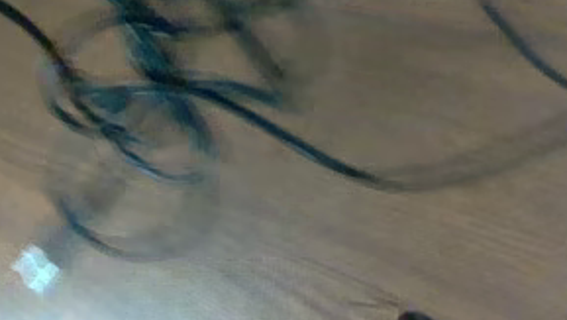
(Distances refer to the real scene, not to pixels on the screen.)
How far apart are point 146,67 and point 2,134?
0.501 ft

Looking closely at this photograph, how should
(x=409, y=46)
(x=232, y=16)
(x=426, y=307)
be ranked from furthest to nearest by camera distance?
(x=232, y=16) → (x=409, y=46) → (x=426, y=307)

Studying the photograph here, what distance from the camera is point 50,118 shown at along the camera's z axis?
1.501ft

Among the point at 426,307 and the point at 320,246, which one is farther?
the point at 320,246

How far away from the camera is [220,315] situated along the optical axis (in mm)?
356

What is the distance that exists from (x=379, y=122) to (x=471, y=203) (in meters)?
0.058

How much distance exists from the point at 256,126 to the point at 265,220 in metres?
0.054

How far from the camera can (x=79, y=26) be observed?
459mm

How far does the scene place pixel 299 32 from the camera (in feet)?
1.188

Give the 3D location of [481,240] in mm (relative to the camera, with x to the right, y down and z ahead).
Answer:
(84, 34, 297)

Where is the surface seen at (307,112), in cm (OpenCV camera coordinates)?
(1.2, -2.6, 35.0)

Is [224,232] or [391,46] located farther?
[224,232]

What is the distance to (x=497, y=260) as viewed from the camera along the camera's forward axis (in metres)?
0.293

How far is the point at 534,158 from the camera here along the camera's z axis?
292 millimetres

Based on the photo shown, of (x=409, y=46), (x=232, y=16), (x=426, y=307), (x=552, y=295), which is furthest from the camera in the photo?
(x=232, y=16)

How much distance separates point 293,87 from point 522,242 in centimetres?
13.8

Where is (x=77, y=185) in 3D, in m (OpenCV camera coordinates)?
(-0.143, 0.018, 0.430)

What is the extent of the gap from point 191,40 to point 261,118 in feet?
0.260

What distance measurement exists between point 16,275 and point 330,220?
24.9 cm

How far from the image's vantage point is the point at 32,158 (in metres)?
0.459

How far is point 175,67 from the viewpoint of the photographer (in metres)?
0.404

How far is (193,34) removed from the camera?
40.1 centimetres

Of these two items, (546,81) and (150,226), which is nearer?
(546,81)
